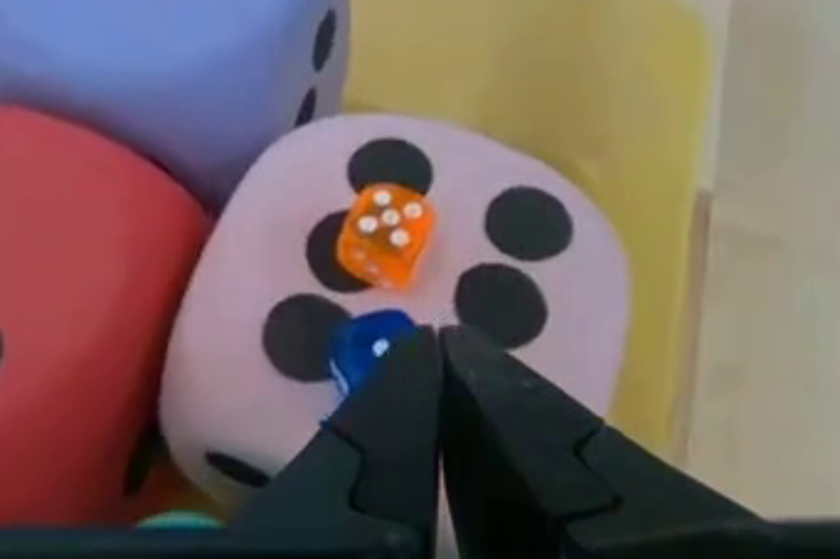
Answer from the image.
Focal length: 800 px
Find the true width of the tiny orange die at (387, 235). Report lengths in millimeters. Roughly 15mm.
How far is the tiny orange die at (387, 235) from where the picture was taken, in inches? About 5.4in.
